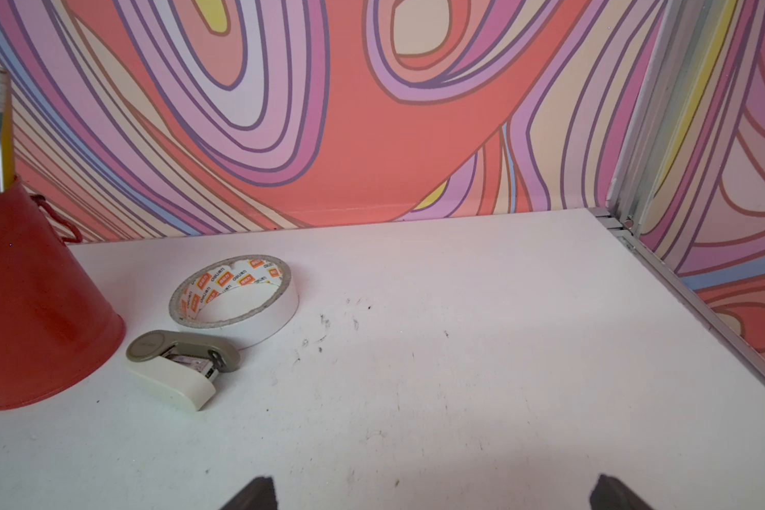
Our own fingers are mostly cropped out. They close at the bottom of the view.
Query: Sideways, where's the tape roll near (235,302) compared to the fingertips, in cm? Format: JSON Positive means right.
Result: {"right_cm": -17}
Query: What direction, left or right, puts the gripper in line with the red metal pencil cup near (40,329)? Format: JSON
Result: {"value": "left"}
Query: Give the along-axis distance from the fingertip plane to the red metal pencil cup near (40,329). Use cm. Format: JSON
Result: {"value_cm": 13}
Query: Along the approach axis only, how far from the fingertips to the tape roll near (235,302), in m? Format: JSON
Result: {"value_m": 0.21}
